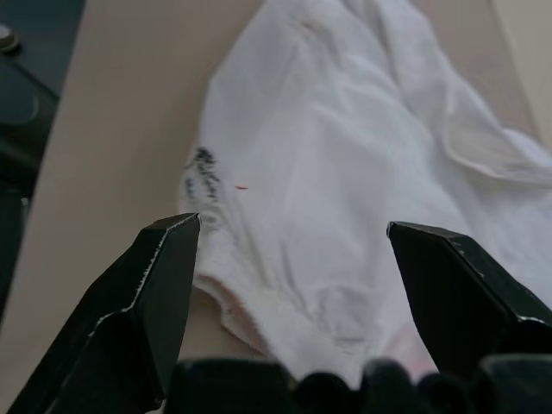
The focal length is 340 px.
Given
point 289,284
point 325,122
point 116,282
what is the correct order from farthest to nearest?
1. point 325,122
2. point 289,284
3. point 116,282

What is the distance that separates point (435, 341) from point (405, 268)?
21 millimetres

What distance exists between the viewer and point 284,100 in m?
0.211

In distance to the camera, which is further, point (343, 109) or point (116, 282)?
point (343, 109)

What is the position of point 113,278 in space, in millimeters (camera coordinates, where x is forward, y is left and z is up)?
(62, 29, -13)

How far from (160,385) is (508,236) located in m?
0.249

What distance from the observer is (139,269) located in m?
0.064

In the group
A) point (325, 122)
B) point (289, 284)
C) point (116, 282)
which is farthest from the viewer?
point (325, 122)

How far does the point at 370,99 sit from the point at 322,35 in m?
0.055

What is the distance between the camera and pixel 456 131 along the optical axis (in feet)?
0.796

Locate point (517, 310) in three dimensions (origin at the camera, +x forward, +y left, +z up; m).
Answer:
(0.057, -0.042, -0.018)

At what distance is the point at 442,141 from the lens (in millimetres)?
238

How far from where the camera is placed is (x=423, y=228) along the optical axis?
0.286 feet

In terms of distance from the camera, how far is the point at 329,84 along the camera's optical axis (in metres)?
0.223

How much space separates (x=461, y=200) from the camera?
0.754 feet

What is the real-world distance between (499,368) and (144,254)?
0.063m

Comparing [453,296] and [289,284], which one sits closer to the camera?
[453,296]

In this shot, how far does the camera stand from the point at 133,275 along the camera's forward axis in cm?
6.3

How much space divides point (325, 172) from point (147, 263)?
148mm

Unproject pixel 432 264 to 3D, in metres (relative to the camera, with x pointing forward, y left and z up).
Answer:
(0.077, -0.037, -0.013)

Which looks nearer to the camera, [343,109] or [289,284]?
[289,284]

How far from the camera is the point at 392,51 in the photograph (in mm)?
250

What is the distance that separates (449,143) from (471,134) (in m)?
0.021
